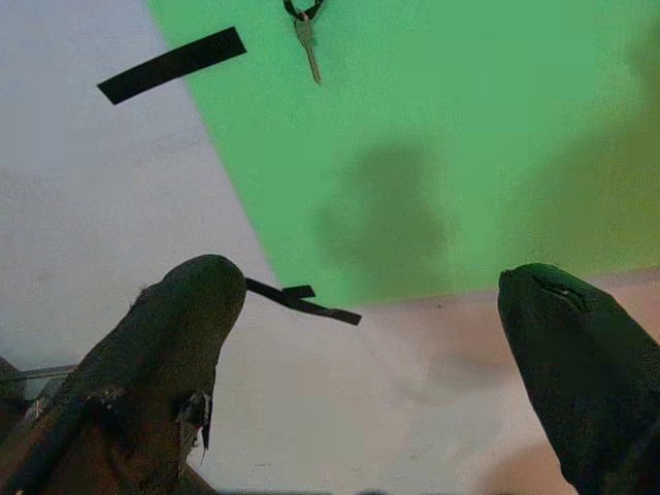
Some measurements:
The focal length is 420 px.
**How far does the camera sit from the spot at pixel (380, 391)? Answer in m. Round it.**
It's 0.49 m away.

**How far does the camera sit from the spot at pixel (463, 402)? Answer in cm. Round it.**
49 cm from the camera.

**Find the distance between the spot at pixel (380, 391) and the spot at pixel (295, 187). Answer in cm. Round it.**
It's about 28 cm.

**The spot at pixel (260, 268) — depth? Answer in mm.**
Depth: 380 mm.

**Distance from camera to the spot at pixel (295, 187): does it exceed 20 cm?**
Yes

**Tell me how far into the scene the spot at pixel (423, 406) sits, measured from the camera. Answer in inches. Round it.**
20 in from the camera.

